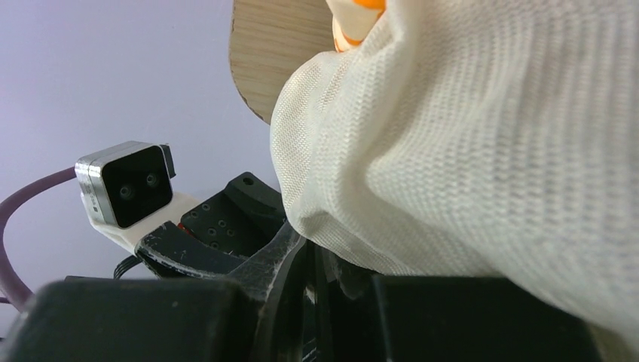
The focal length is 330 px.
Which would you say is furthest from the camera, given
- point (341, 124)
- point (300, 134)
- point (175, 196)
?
point (175, 196)

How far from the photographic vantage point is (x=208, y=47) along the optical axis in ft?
1.757

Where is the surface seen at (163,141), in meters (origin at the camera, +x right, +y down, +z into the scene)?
(-0.269, -0.069, 0.570)

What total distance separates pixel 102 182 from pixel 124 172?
0.50 inches

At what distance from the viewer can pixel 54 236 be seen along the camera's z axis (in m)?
0.577

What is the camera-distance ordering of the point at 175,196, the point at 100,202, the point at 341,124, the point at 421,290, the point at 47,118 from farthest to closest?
the point at 47,118 > the point at 175,196 > the point at 100,202 > the point at 341,124 > the point at 421,290

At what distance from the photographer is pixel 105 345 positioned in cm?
3.0

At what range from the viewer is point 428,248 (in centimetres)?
6.4

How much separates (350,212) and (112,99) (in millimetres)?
589

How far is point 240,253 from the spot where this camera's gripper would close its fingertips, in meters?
0.072

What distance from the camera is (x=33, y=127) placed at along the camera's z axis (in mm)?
513

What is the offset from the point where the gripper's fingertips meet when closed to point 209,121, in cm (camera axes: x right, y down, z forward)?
(-18.8, -12.4, 42.9)

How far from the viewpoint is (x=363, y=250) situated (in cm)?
8.1

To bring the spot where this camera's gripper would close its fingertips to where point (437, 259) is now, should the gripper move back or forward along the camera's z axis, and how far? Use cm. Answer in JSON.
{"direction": "back", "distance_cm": 8.5}

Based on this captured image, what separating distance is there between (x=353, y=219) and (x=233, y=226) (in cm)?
15.8

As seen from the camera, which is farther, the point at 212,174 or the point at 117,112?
the point at 212,174

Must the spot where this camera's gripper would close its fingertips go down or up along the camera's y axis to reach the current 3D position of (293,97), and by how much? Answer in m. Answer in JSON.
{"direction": "up", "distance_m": 0.041}

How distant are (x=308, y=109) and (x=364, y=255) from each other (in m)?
0.040

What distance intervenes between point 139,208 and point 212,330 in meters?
0.193

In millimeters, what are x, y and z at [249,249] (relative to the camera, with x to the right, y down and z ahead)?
(-42, 43, 207)

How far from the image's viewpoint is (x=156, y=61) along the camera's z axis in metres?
0.523

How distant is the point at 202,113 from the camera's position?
57.1 cm

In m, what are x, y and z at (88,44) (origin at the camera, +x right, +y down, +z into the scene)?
(-0.348, -0.207, 0.492)

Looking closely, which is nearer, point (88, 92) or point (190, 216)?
point (190, 216)

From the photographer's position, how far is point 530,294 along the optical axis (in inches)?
1.29

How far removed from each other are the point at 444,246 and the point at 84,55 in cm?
61.4

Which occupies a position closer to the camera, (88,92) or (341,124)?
(341,124)
